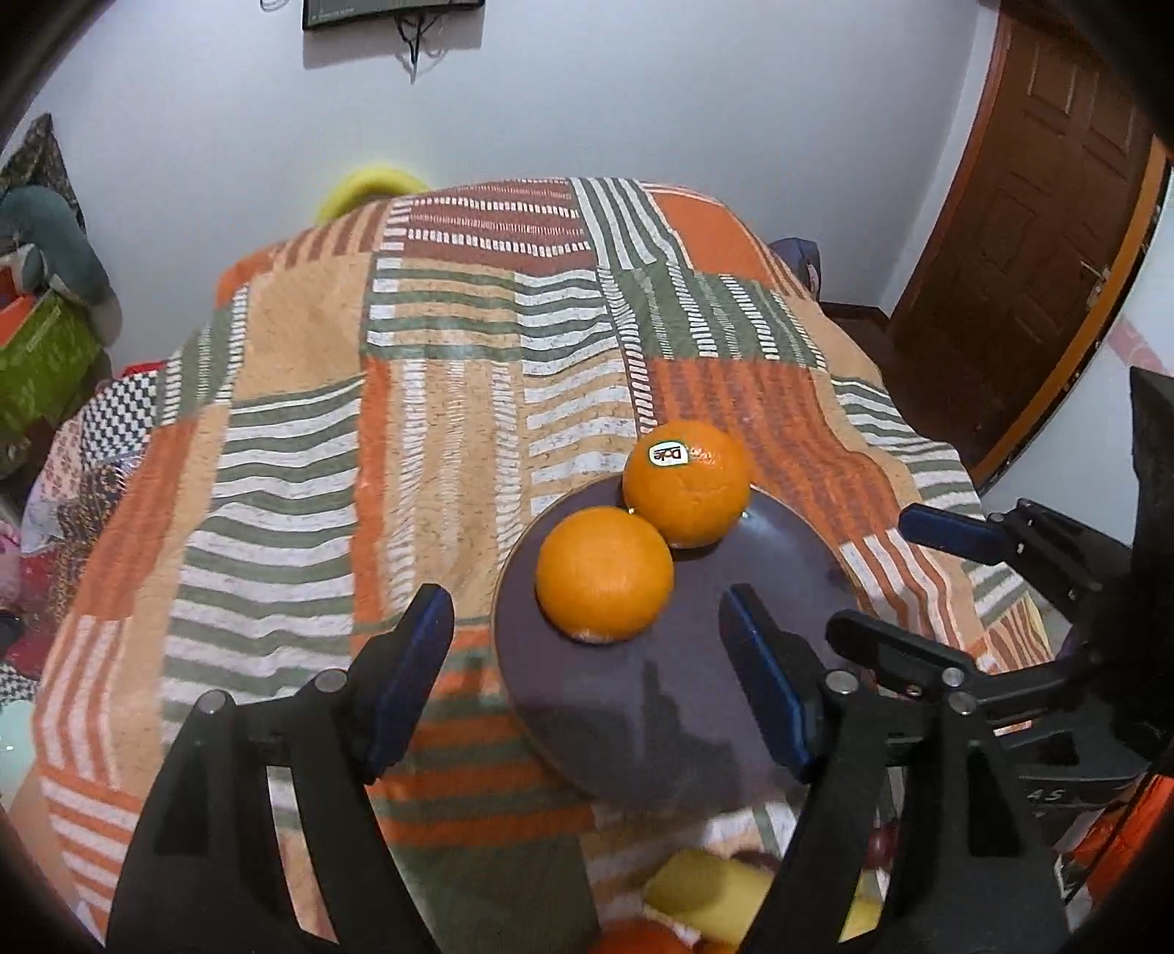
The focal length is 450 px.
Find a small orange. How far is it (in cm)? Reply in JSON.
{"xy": [687, 475], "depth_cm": 21.8}
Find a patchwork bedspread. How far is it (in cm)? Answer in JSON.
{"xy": [397, 382], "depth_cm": 29.2}
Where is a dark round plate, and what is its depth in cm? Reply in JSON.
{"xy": [646, 720], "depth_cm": 18.4}
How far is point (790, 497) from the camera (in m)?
0.276
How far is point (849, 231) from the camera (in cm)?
137.3
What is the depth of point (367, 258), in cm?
30.9
